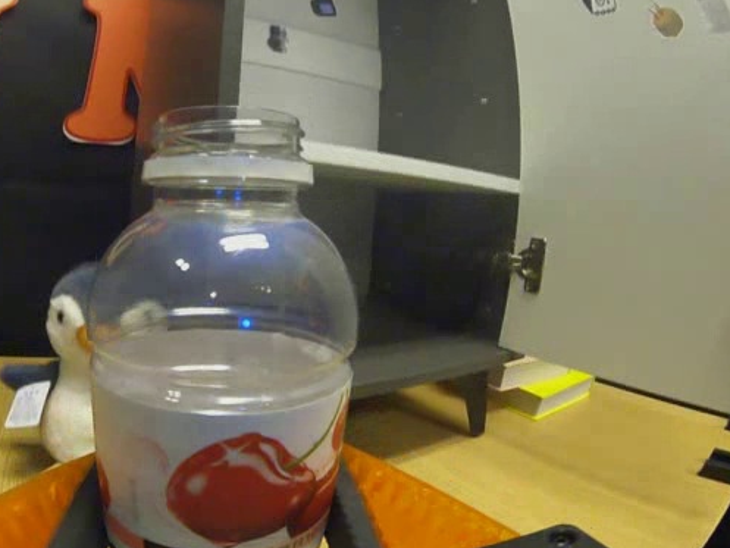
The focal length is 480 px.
direct distance the surface at (16,306)–the surface at (121,434) (cm): 66
Euclidean the surface at (185,50)–the surface at (262,529) (cm): 39
line length the surface at (558,395) to the surface at (181,478) (cm): 64
